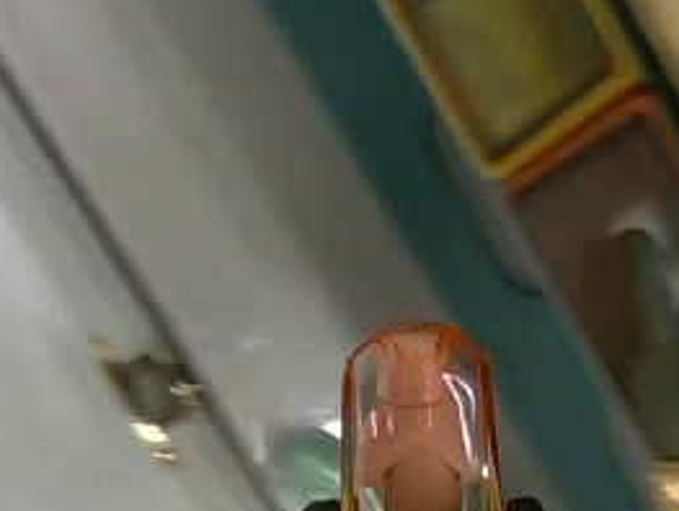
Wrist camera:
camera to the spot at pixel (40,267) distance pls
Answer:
approximately 29.0 centimetres
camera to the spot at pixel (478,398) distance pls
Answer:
approximately 13.4 centimetres
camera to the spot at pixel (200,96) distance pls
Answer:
approximately 30.6 centimetres
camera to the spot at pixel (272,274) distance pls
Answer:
approximately 30.1 centimetres
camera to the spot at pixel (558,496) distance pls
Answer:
approximately 30.1 centimetres
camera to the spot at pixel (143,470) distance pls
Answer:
approximately 28.5 centimetres
